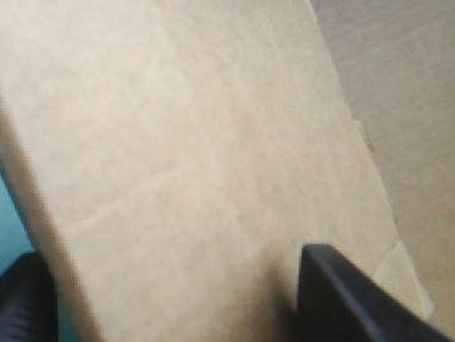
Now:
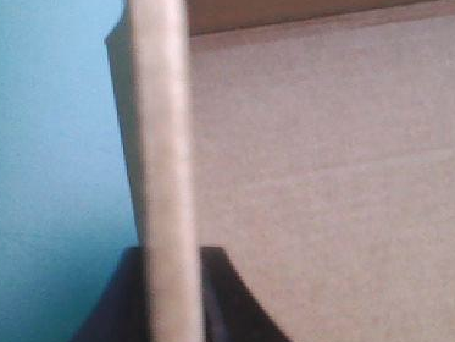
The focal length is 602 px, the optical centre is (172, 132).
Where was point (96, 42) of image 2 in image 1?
out of view
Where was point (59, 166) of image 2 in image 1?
out of view
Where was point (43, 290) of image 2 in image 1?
out of view
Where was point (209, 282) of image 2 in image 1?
on the gripper
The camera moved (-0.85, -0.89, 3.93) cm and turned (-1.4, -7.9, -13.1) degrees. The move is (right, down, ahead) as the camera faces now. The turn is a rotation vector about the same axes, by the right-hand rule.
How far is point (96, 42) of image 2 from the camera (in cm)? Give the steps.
In image 1: out of view, so can't triangulate
Depth ≈ 34.5 cm
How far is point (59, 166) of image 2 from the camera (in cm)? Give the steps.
In image 1: out of view, so can't triangulate
Depth ≈ 32.1 cm
